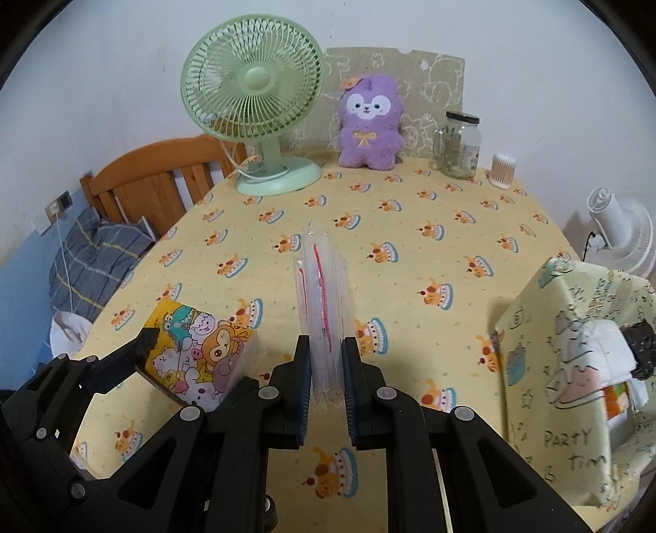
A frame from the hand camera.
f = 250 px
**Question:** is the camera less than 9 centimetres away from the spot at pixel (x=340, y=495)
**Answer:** No

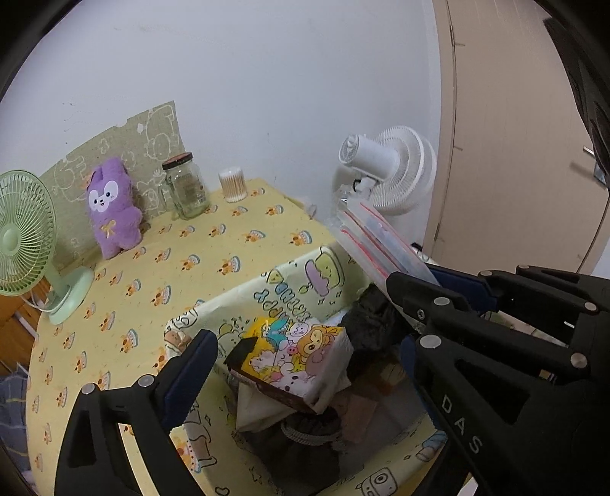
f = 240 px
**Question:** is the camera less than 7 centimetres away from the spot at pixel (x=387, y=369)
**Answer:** No

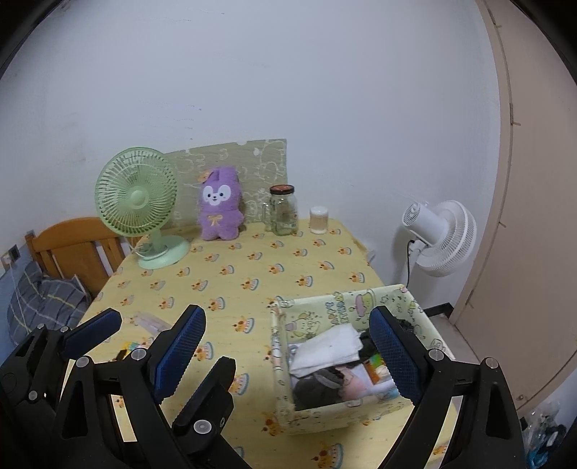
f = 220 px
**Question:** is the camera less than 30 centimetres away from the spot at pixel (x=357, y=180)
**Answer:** No

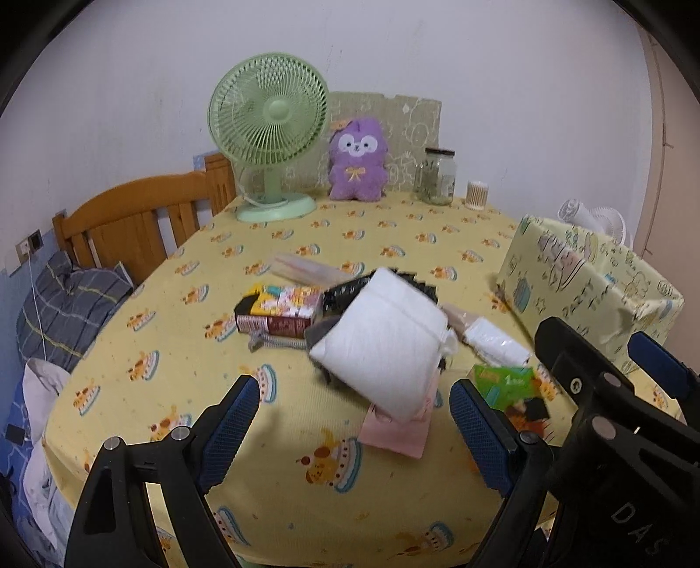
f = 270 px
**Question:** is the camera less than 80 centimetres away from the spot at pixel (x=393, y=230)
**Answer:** Yes

